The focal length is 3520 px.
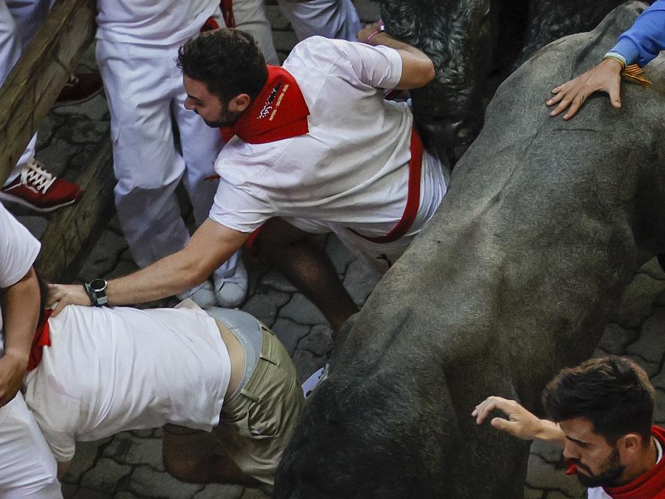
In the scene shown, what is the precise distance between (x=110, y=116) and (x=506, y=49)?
222 centimetres

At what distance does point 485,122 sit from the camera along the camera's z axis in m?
15.5

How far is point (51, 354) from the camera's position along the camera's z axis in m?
14.0

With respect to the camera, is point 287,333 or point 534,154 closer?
point 534,154

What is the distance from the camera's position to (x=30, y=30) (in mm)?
17378

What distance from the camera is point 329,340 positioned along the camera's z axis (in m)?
17.5

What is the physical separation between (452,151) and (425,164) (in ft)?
1.12

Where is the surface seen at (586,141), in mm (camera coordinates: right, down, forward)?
(1063, -453, 14738)

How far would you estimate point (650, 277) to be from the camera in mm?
17918

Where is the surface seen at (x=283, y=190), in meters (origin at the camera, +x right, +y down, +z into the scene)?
(-0.21, -0.25, 14.80)

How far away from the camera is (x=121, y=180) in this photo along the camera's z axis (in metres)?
16.9

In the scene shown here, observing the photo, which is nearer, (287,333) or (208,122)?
(208,122)

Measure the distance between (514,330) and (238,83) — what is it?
1.55 meters

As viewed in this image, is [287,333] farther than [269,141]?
Yes

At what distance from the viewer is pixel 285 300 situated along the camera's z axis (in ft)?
59.1

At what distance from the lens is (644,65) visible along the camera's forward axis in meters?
15.3

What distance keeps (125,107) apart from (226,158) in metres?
1.88

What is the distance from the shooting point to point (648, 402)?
35.6 ft

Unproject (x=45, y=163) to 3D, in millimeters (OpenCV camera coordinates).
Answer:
(-1559, -468, 19222)

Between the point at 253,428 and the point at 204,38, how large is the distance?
1.68 metres

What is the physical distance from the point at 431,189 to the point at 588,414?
540 centimetres
